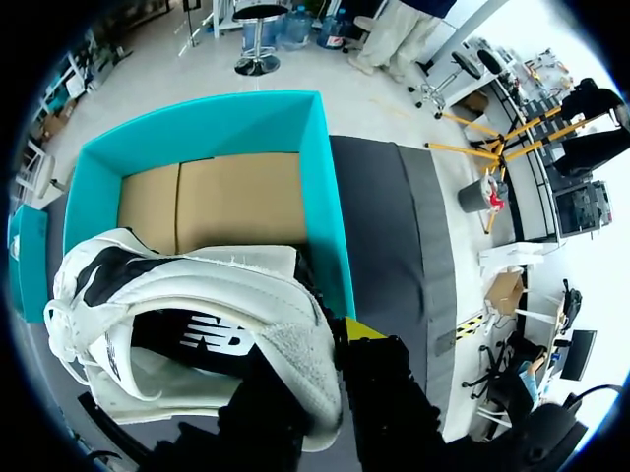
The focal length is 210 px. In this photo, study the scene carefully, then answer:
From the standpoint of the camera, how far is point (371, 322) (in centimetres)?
32.5

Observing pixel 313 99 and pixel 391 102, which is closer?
pixel 313 99

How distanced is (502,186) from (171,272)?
5.991ft

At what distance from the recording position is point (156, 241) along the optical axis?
0.240 metres

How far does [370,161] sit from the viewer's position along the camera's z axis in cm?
36.5

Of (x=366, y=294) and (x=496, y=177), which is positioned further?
(x=496, y=177)

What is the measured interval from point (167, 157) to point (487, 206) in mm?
1718

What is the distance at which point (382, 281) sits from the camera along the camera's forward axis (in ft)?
1.112

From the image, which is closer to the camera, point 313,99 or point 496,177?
point 313,99

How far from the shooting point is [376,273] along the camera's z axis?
0.338m

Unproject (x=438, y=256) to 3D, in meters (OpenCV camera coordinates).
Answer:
(0.221, 0.029, 0.383)

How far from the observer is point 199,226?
265mm

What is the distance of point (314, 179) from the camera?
9.41 inches

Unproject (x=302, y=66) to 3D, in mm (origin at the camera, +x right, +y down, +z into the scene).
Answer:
(-239, -1509, 1288)

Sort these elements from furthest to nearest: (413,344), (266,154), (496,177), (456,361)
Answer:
(456,361)
(496,177)
(413,344)
(266,154)

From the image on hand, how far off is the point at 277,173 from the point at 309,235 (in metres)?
0.113

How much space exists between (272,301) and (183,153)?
12.33 inches

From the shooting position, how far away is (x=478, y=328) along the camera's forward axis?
1.366 meters

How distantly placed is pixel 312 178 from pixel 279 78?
1595 mm

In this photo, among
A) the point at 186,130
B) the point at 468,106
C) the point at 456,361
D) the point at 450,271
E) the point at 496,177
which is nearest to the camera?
the point at 186,130

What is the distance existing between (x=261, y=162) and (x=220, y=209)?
9.9cm

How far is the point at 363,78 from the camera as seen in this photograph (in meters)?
1.430

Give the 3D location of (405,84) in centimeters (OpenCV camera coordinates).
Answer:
(76.5, -162.5, 156.6)
